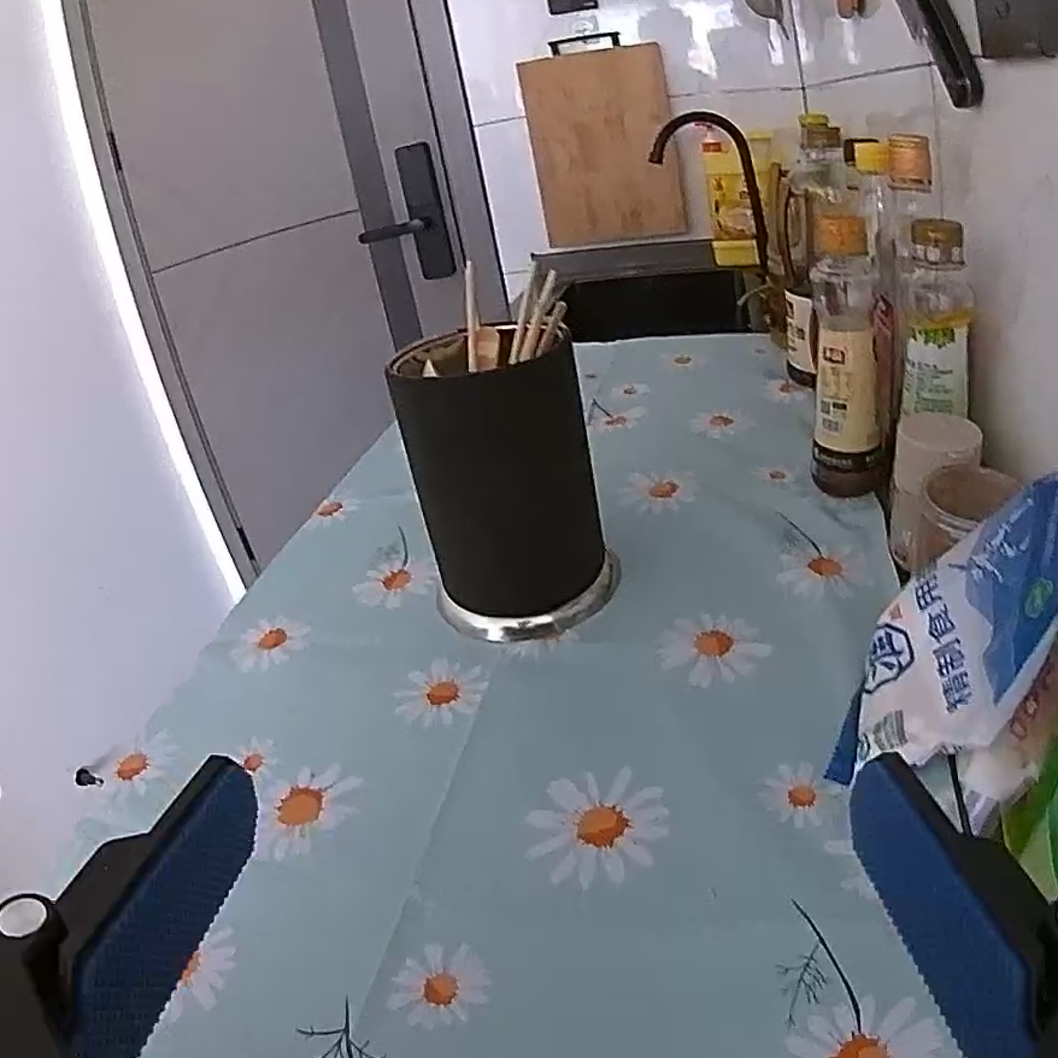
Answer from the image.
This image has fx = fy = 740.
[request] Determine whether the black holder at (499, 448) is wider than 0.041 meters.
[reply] yes
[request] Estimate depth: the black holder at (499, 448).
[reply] approx. 38.8 centimeters
